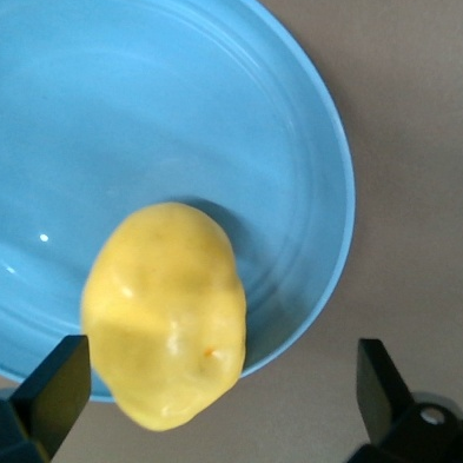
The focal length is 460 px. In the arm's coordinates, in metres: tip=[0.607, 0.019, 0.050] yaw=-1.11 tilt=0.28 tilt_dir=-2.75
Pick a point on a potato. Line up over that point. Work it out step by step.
Potato: at (166, 310)
Going straight down, the gripper lands at: (229, 329)
Gap right in the picture: about -0.021 m
Gap up in the picture: about 0.016 m
Picture right, in the arm's axes = (cos(yaw), sin(yaw)) = (cos(-1.11), sin(-1.11)) = (0.445, -0.896)
Picture up, in the arm's axes = (-sin(yaw), cos(yaw)) = (0.896, 0.445)
Move = gap right * picture right + gap up * picture up = -0.021 * (0.445, -0.896) + 0.016 * (0.896, 0.445) = (0.005, 0.026) m
New position = tip + move = (0.607, 0.019) + (0.005, 0.026) = (0.612, 0.045) m
Length of the move = sqrt(0.005^2 + 0.026^2) = 0.026 m
Already lined up (within 0.02 m)? 0.026 >= 0.02, so no
